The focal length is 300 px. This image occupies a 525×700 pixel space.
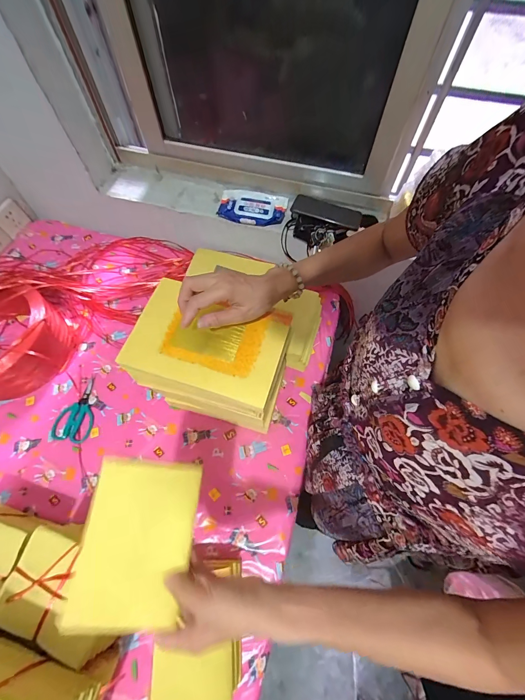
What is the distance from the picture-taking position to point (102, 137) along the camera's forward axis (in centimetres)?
82.5

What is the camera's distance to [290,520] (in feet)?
1.891

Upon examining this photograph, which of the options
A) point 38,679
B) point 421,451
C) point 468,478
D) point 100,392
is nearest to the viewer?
point 468,478

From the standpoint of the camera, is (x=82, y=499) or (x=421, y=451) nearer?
(x=421, y=451)

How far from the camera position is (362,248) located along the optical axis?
1.453 ft

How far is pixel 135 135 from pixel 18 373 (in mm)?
881

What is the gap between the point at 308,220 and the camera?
681mm

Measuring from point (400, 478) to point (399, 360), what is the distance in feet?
0.346

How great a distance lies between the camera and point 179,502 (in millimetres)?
357

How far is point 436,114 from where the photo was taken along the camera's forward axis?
2.049 ft

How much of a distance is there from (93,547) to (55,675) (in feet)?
0.698

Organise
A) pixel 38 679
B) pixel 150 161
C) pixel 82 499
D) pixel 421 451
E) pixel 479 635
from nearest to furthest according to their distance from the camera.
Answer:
pixel 421 451 < pixel 479 635 < pixel 38 679 < pixel 82 499 < pixel 150 161

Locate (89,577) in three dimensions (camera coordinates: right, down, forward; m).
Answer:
(-0.184, 0.242, 0.314)

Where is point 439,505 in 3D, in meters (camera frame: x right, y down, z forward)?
(0.139, 0.122, 0.232)

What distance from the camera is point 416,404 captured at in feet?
0.776

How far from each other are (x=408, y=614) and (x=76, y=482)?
621mm

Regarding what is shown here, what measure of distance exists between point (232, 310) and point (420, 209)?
0.248 m

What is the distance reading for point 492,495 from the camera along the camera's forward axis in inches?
7.37

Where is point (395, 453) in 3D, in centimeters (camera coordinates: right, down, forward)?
(11.4, 8.9, 25.5)

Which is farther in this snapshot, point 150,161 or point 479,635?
point 150,161

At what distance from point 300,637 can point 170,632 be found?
14.1cm

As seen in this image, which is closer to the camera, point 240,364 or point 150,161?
point 240,364

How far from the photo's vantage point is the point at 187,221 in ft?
2.649
